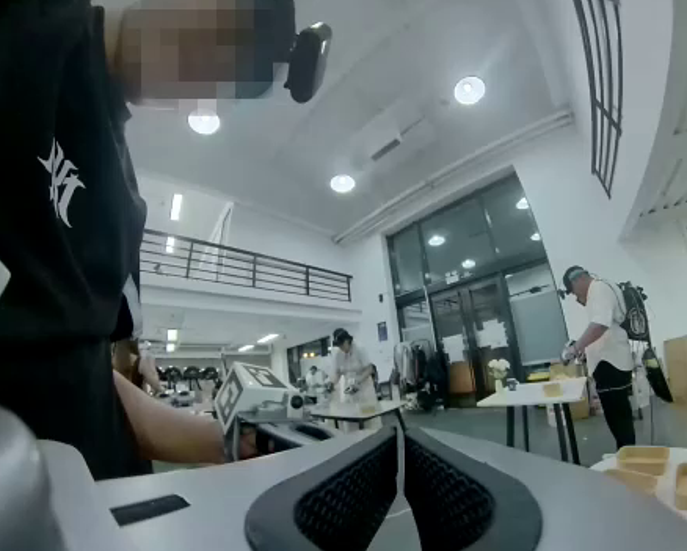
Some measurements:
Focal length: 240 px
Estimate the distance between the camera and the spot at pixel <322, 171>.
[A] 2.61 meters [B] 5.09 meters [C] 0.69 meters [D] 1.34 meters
[B]

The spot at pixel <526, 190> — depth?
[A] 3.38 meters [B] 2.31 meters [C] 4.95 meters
[A]

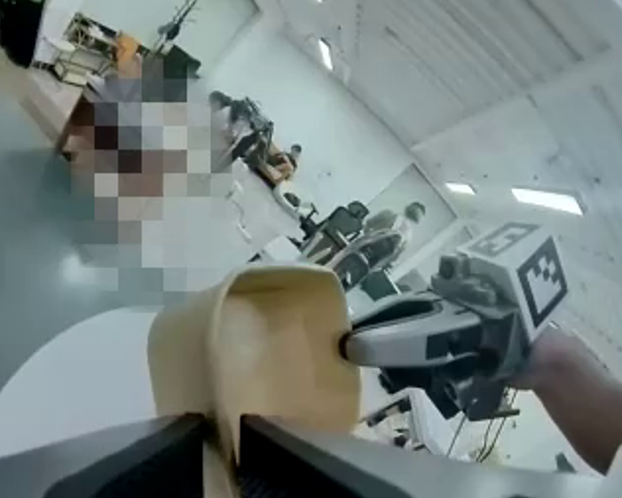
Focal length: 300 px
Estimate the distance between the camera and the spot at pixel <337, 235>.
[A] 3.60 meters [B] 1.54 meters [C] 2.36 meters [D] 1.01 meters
[A]

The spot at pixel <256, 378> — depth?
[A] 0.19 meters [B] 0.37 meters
[A]

